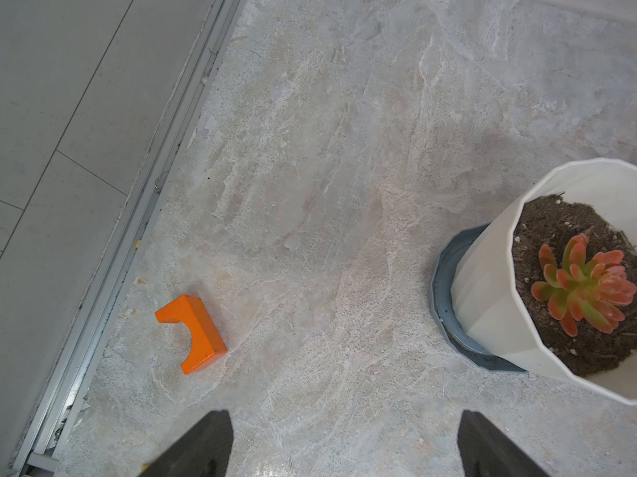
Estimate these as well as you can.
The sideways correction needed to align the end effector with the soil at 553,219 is 6.3 in to the right.
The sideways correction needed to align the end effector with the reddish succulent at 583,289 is 6.4 in to the right.
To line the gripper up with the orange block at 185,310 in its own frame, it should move 5.6 in to the left and 2.4 in down.
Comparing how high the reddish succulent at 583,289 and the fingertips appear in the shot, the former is higher.
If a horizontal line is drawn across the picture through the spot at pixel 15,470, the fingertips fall above it.
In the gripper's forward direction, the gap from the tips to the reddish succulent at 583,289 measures 3.9 in.
